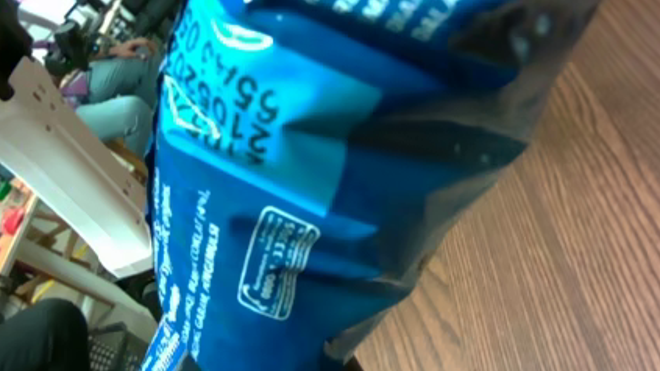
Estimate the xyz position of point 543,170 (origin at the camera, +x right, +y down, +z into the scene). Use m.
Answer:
(0.174, -0.013, 0.440)

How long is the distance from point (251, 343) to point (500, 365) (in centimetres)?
34.7

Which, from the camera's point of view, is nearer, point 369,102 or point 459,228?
point 369,102

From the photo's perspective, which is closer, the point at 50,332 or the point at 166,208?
the point at 166,208

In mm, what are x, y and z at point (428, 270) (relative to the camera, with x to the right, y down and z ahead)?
(83, 73, 456)

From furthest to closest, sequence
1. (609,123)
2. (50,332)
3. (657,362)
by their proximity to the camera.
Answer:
(50,332)
(609,123)
(657,362)

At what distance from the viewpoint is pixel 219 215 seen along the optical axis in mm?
62

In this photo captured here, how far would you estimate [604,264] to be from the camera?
0.369 metres

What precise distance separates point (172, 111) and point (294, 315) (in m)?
0.031

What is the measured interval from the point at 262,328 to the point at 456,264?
395 millimetres

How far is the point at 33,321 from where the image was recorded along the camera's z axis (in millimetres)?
975

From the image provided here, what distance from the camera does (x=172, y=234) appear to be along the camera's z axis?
2.65 inches

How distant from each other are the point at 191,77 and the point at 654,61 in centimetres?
47.2

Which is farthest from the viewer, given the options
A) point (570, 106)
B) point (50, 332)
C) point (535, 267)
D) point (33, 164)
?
point (50, 332)

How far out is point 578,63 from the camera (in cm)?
47.9

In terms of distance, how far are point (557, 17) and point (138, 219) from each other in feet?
1.311

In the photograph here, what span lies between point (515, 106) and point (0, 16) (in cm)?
35.3

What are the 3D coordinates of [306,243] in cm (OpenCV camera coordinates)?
(-0.3, 0.7, 6.2)

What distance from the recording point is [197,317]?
0.069 meters

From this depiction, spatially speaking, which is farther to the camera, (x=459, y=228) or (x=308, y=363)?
(x=459, y=228)

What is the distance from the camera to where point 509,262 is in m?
0.413

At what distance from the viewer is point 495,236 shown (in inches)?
17.11

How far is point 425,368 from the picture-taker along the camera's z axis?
0.408 m
